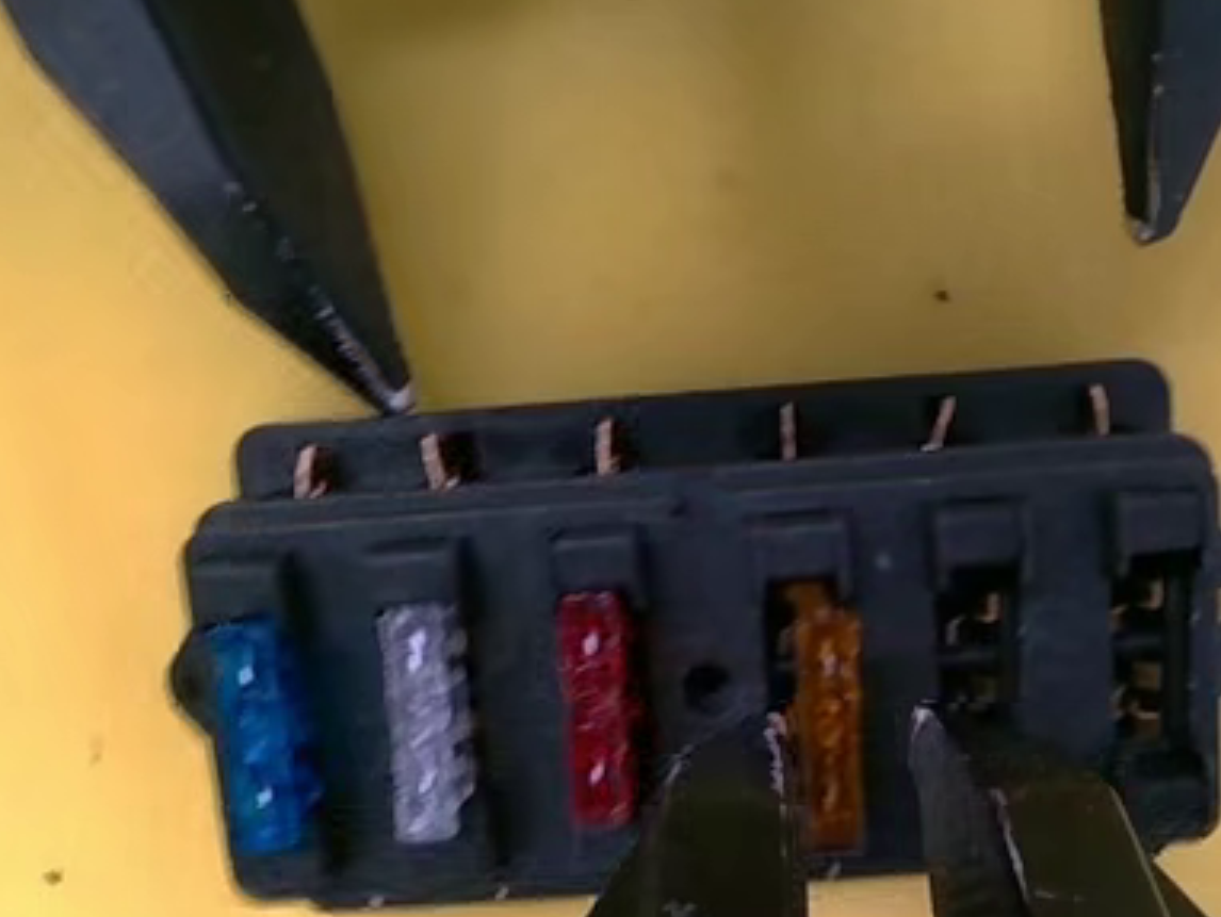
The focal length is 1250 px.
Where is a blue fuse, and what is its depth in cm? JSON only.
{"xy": [257, 736], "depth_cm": 10.7}
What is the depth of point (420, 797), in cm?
10.8
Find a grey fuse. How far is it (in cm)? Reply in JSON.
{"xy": [426, 723], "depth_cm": 10.7}
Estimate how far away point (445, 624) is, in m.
0.107
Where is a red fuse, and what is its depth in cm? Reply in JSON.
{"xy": [599, 704], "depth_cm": 10.7}
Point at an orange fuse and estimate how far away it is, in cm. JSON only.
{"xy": [819, 704], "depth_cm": 10.8}
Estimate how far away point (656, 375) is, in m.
0.132
